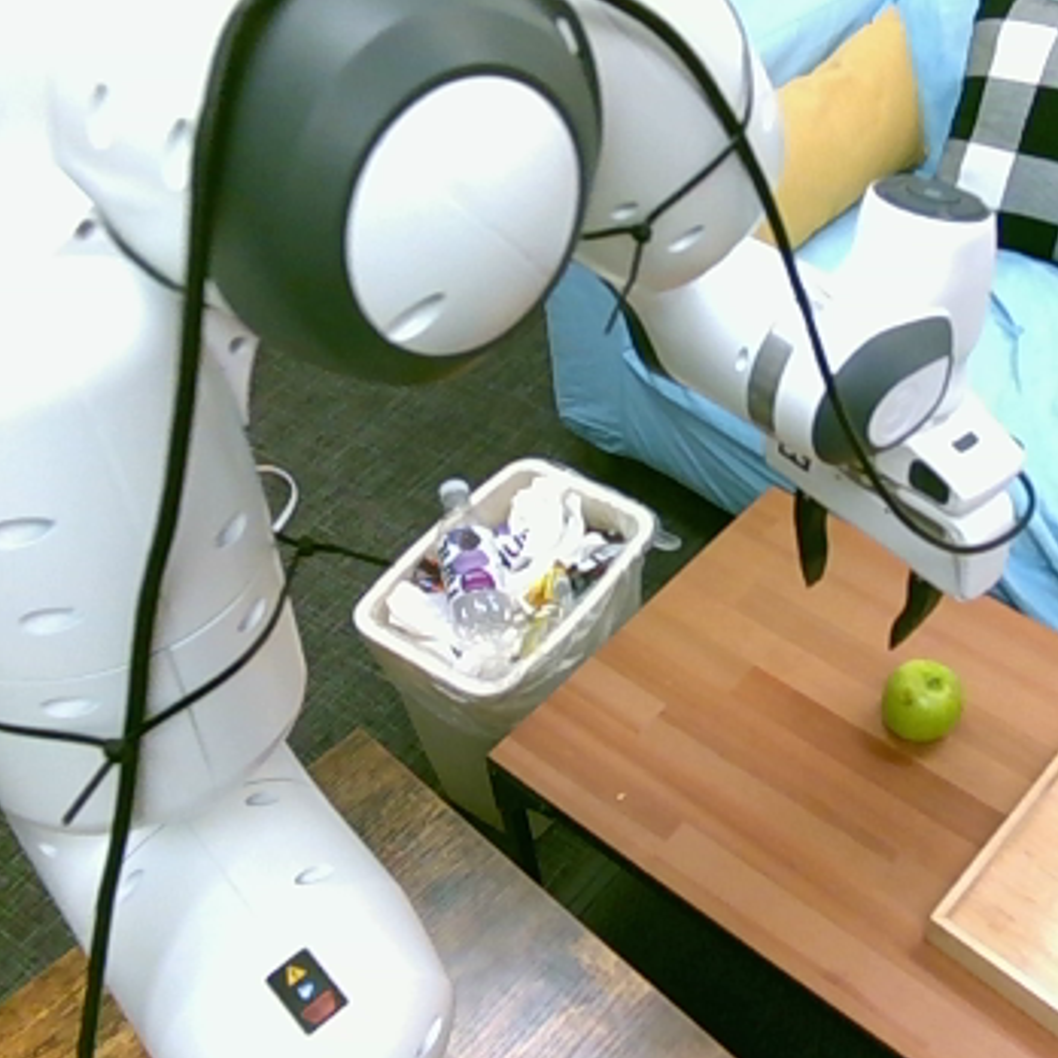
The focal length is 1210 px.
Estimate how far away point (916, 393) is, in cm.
68.3
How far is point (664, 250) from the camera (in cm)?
47.8
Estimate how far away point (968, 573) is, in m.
0.789
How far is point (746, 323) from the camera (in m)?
0.680
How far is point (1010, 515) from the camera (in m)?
0.786
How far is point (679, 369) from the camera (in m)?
0.725
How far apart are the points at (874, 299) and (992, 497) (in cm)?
18.1
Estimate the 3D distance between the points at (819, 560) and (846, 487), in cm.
9.9
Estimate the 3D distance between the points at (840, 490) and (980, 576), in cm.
12.1
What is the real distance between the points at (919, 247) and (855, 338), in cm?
6.9
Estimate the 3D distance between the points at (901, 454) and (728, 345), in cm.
14.8
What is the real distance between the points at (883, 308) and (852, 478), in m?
0.199
